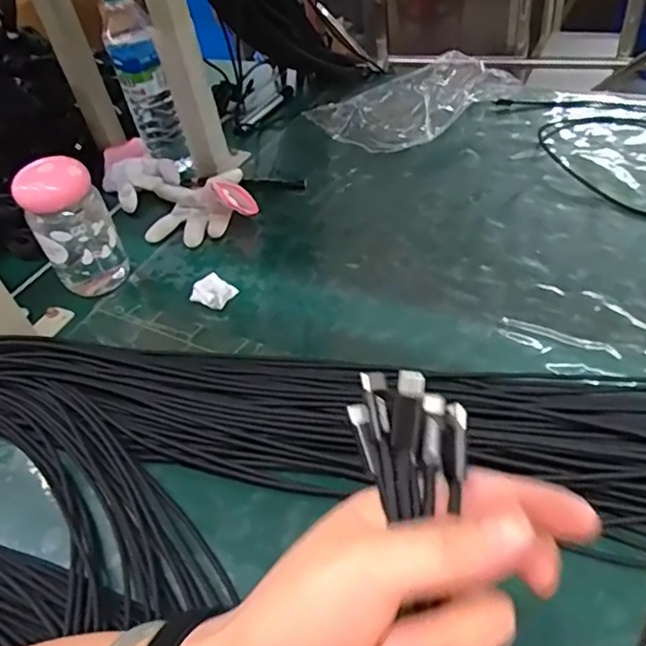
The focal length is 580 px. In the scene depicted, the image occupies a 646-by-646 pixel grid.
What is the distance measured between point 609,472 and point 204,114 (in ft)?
1.907

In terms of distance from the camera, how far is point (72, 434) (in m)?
0.450

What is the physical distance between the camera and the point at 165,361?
0.516 meters

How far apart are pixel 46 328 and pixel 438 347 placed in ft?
1.278

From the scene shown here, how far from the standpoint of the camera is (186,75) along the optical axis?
65.6 centimetres

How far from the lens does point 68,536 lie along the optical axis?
410 mm

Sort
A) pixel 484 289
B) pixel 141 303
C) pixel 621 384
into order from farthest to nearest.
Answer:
pixel 141 303 → pixel 484 289 → pixel 621 384

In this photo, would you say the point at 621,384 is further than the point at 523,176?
No

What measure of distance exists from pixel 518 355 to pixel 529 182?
0.277 meters

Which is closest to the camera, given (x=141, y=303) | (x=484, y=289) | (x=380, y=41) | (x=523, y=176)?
(x=484, y=289)

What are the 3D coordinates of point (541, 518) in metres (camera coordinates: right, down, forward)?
(0.069, 0.062, 0.183)

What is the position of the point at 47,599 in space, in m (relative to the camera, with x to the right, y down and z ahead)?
(-0.178, 0.179, 0.375)

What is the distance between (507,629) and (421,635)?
0.030 m

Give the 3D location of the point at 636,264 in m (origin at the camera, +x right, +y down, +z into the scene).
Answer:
(0.295, -0.055, 0.542)

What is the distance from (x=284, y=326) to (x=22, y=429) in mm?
239

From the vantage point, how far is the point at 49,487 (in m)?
0.434

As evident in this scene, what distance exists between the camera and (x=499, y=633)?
188 millimetres

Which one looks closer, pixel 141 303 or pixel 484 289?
pixel 484 289

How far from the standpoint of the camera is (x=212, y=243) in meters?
0.668

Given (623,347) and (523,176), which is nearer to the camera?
(623,347)

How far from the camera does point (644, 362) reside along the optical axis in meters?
0.463

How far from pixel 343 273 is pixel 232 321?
0.410ft

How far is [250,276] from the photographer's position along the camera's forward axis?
0.613m
